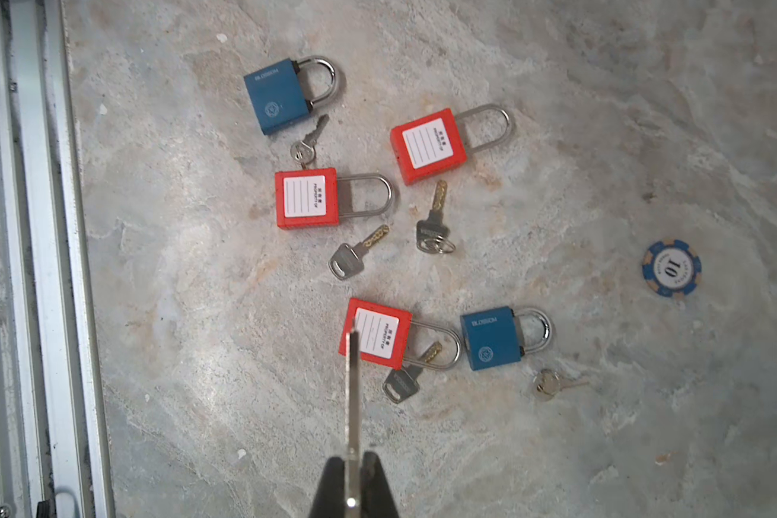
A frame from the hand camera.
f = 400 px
The blue lock doesn't move. Which way, right or left, does the loose key need to travel in the image to reach it?
left

Is the blue chip over 70 mm across? (yes/no)
no

In terms of the image's left and right, which way does the blue chip go to reach the blue lock?
left

Against the blue lock, is the loose key down or up in the picture?
down

